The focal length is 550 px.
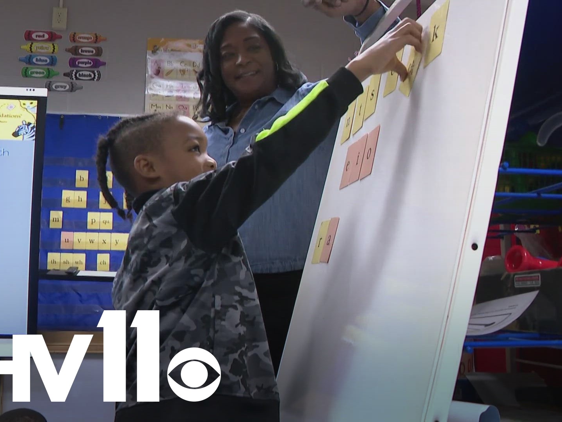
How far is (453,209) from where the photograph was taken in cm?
45

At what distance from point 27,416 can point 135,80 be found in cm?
145

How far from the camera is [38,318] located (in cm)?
201

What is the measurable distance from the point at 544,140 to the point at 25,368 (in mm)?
1666

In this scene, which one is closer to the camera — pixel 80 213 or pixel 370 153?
pixel 370 153

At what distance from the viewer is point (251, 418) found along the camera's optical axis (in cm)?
71

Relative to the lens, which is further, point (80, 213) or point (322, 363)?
point (80, 213)

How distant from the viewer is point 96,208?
212 cm

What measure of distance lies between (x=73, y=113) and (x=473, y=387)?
195cm

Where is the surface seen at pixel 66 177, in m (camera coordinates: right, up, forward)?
(-0.83, 0.13, 2.13)

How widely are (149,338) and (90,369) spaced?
1405 mm

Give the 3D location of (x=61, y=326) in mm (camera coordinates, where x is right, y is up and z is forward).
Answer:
(-799, -418, 2006)

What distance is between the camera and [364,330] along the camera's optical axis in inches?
24.0

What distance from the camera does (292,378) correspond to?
32.9 inches

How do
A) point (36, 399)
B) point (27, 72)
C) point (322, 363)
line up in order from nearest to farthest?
point (322, 363)
point (36, 399)
point (27, 72)

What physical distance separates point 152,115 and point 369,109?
40cm

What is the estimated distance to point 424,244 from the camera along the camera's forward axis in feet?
1.61

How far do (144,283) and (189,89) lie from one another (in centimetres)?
176

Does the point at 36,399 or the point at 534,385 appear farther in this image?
the point at 36,399

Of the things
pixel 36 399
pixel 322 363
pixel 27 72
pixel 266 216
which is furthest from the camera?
pixel 27 72

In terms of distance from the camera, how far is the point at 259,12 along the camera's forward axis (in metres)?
2.54

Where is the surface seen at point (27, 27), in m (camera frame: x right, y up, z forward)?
(-1.10, 0.80, 2.40)

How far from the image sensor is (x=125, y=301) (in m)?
0.82
